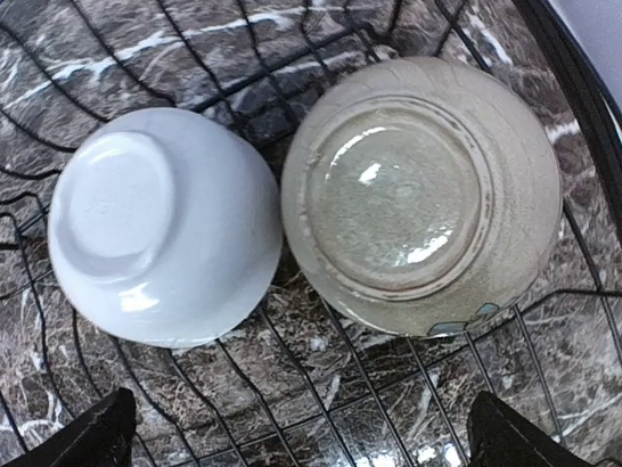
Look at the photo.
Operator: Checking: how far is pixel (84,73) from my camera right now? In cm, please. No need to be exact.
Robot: It's 22 centimetres away.
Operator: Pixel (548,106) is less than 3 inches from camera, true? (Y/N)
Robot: N
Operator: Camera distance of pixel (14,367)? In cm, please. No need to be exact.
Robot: Looks like 22 centimetres.
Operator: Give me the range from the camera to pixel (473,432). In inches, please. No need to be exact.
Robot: Around 4 inches.
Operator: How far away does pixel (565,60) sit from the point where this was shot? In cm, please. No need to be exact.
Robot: 20 centimetres.
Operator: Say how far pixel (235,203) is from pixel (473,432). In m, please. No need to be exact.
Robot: 0.11 metres or so.
